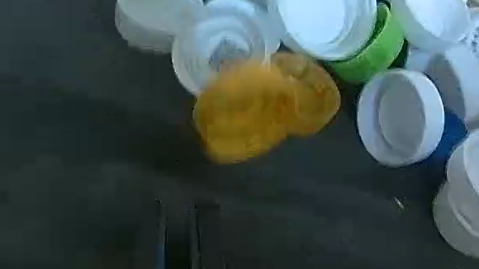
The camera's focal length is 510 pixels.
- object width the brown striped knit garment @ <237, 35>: Brown striped knit garment not found.
